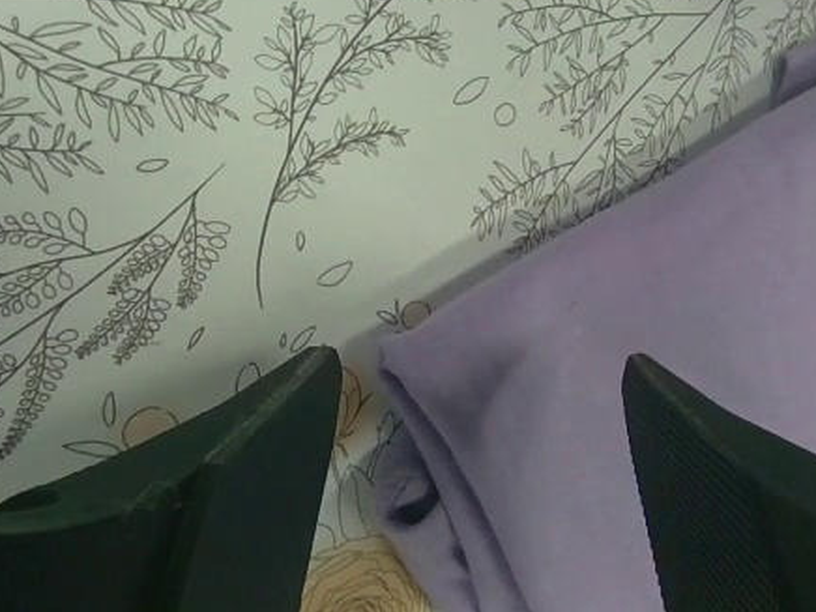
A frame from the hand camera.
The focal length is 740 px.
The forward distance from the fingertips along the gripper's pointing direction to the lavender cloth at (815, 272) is 2.3 in.
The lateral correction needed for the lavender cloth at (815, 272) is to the right.
